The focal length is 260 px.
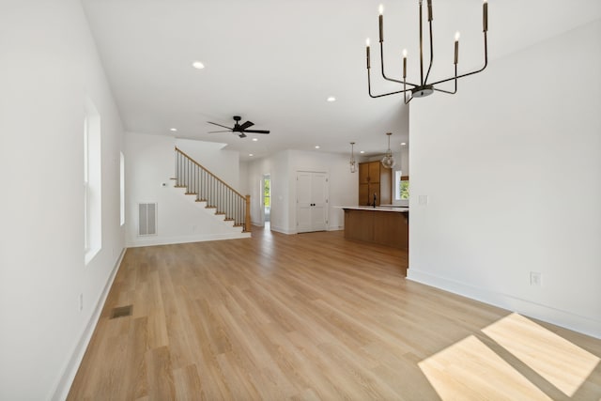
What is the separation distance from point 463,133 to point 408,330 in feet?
7.83

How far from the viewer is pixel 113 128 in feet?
13.1

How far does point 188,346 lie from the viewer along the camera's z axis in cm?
213

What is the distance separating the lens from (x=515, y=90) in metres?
2.78

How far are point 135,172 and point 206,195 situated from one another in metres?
2.41

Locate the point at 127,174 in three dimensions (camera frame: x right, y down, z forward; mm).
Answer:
(-4142, -629, 6242)

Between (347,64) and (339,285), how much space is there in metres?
2.81

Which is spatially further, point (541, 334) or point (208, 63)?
point (208, 63)

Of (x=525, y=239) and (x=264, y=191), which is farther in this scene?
(x=264, y=191)

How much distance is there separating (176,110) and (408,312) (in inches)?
189

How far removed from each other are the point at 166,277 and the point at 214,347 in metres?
2.28

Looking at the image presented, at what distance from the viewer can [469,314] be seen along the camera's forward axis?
2.72 meters

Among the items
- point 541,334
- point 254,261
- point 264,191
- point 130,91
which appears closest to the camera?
point 541,334

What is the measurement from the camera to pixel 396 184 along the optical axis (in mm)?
9062

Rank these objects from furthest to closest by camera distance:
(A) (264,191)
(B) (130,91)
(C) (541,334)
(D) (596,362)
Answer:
1. (A) (264,191)
2. (B) (130,91)
3. (C) (541,334)
4. (D) (596,362)

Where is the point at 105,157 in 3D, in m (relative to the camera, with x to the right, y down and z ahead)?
(-2.41, -0.53, 3.23)

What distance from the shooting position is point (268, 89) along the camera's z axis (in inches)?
150

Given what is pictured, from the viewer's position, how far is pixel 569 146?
8.06 feet

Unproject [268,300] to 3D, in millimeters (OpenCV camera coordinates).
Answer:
(-381, 1171, 3072)

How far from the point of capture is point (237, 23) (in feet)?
7.68

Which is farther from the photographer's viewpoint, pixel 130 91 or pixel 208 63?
pixel 130 91

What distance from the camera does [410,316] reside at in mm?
2648

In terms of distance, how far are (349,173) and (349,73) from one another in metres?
6.59
